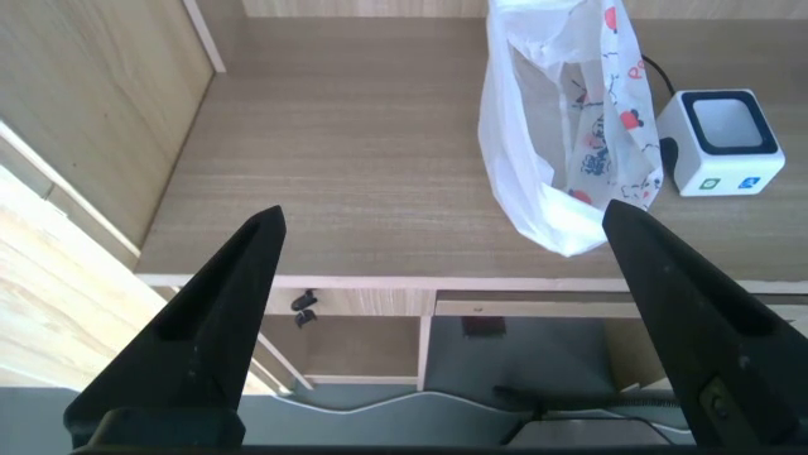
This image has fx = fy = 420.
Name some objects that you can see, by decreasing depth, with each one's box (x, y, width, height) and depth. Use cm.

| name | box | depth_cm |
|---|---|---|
| white plastic bag | [478, 0, 185, 257] | 52.9 |
| white square device | [656, 90, 129, 106] | 44.8 |

